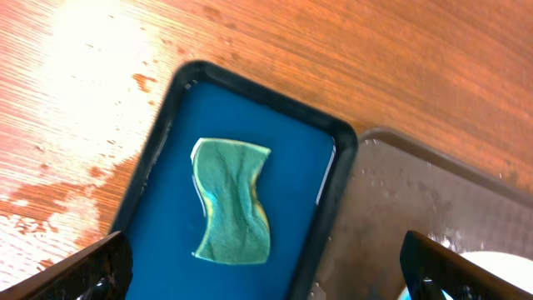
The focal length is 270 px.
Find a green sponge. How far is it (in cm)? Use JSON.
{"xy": [228, 161], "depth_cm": 24.9}
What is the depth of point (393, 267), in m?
0.310
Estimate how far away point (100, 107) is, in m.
0.260
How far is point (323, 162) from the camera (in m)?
0.296
